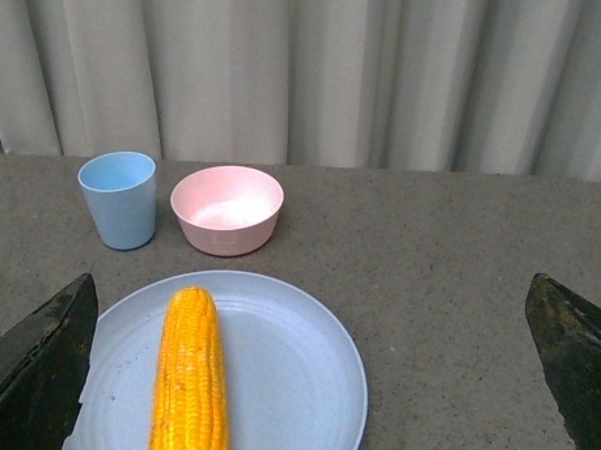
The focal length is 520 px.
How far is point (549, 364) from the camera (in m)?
0.09
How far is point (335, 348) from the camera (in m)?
0.41
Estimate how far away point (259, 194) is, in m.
0.59
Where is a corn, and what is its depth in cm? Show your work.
Location: (189, 380)
Edges: (156, 381), (225, 381)
Apparent size = 225 - 156 = 69 px
True size ≈ 4.8 cm
Distance = focal length · true size / apparent size = 520 · 4.8 / 69 = 36.2 cm
